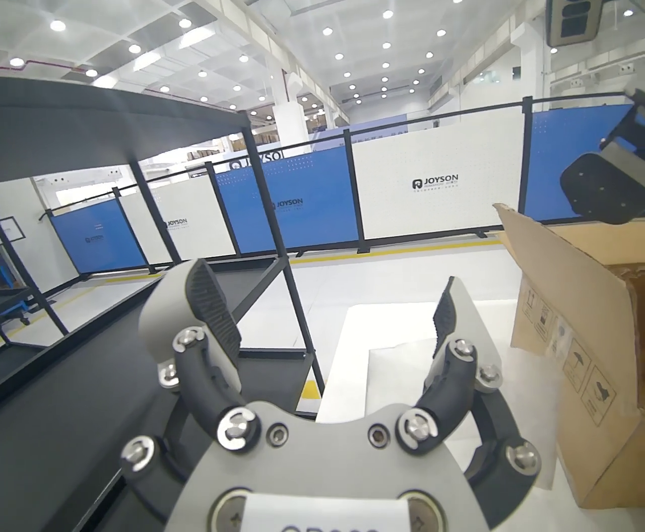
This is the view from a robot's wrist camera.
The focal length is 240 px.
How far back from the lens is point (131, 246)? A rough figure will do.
292 cm
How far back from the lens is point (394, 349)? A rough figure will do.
47 cm
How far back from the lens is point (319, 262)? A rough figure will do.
251 cm
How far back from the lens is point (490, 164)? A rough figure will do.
198 cm
